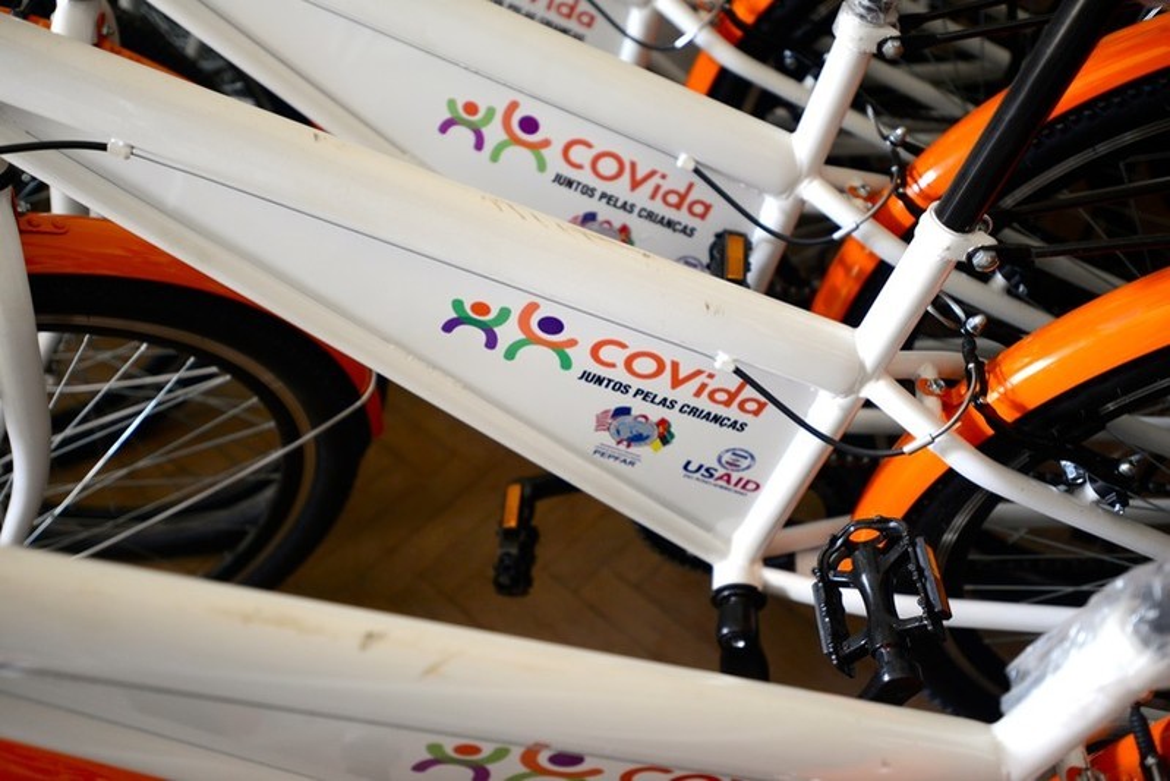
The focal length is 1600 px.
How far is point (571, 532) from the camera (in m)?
1.438
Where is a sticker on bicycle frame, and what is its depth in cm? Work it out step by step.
Position in the image: (608, 362)
Endpoints: (450, 304), (760, 412)
Apparent span = √((760 − 450)² + (412 − 304)²) = 328 px
Real span ≈ 21.5 cm
Depth = focal length × real span ÷ apparent span = 1600 × 21.5 ÷ 328 = 104.9 cm
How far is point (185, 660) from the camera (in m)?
0.823
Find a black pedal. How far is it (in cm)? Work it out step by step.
Position in the image: (876, 586)
Endpoints: (870, 519), (889, 702)
Apparent span = √((889 − 870)² + (702 − 519)²) = 184 px
Real span ≈ 11.1 cm
Depth = focal length × real span ÷ apparent span = 1600 × 11.1 ÷ 184 = 96.5 cm
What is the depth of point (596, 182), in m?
1.204
